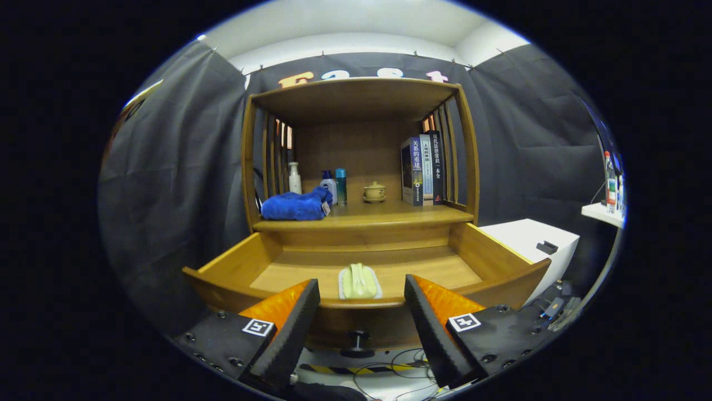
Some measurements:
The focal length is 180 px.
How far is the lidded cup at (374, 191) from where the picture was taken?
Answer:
roughly 26.8 in
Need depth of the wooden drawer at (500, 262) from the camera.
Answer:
roughly 9.5 in
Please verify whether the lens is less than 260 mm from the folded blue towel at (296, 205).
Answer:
no
